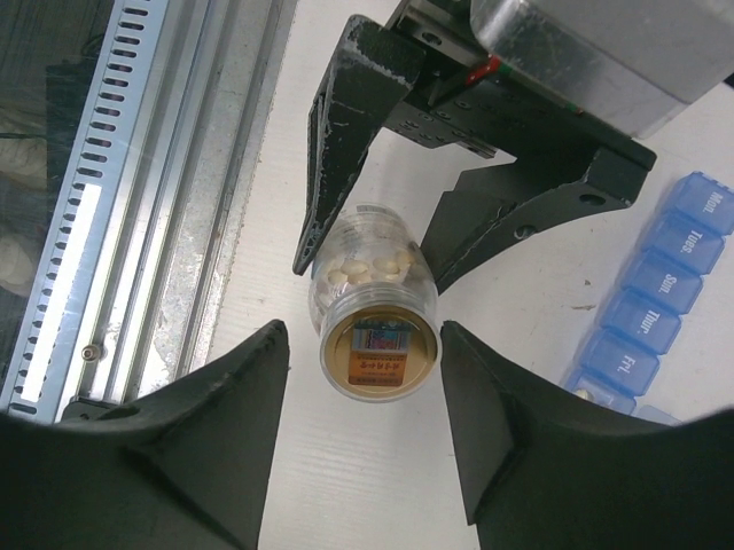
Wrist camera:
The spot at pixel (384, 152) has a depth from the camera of 0.299 metres.
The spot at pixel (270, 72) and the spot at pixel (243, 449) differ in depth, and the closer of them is the spot at pixel (243, 449).
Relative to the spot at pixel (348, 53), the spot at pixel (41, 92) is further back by 0.196 metres.
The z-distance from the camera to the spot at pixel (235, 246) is 0.295 metres.
